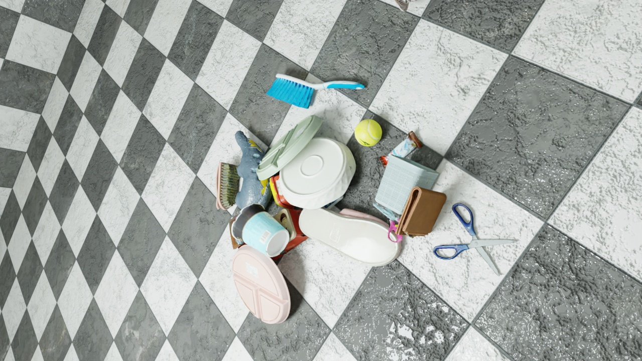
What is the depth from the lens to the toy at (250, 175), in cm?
131.9
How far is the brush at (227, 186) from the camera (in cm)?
142.6
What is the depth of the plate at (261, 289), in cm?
122.8
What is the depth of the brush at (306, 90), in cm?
126.1
